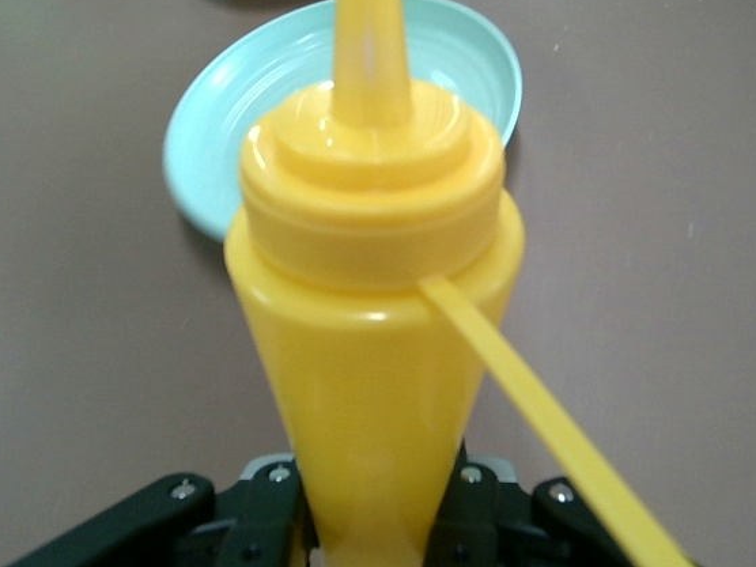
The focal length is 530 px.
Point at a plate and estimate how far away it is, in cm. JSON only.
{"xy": [460, 52], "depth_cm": 31.7}
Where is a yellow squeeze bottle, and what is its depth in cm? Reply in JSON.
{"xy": [373, 173], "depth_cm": 7.1}
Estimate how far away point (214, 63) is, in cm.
32.5
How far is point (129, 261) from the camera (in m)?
0.284
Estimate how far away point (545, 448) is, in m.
0.201
